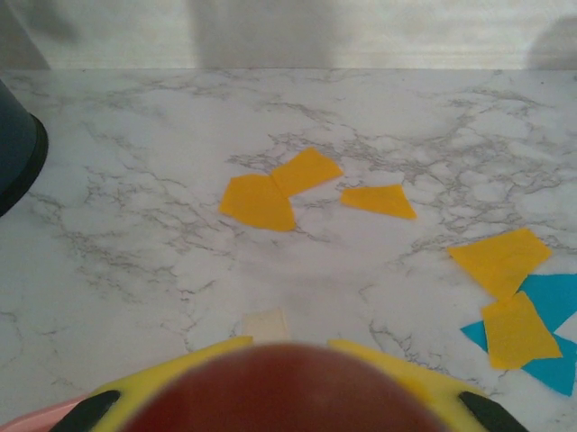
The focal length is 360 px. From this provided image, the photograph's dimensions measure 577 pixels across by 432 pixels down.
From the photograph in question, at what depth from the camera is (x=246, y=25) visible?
418 mm

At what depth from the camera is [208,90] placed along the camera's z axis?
17.41 inches

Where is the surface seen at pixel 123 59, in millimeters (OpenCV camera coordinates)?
(-222, -214, 473)

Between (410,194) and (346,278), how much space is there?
0.106 m

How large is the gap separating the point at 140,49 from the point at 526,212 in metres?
0.478

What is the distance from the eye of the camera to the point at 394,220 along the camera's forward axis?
311 mm

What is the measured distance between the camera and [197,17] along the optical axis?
1.363 ft

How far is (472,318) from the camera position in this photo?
10.12 inches

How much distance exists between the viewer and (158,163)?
1.221 feet

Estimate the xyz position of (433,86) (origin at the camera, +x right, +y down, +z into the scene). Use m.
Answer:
(0.172, -0.157, 0.417)

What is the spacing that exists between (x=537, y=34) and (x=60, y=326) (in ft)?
1.811

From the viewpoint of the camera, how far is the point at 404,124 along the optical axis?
0.382 m

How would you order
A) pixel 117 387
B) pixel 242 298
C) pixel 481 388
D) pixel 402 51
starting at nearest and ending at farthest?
1. pixel 117 387
2. pixel 481 388
3. pixel 242 298
4. pixel 402 51

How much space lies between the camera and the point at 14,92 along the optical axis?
469 millimetres

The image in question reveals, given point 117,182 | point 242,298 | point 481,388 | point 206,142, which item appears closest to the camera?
point 481,388

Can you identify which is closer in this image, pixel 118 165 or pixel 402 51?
pixel 118 165

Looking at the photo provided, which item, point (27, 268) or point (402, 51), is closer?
point (27, 268)

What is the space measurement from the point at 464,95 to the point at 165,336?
0.398 metres

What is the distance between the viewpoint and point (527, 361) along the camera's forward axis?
237 millimetres

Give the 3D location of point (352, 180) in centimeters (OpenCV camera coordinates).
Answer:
(6.1, -3.7, 34.1)

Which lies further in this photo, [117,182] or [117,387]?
[117,182]

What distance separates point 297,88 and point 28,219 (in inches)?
12.59

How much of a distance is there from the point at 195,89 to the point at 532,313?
16.55 inches
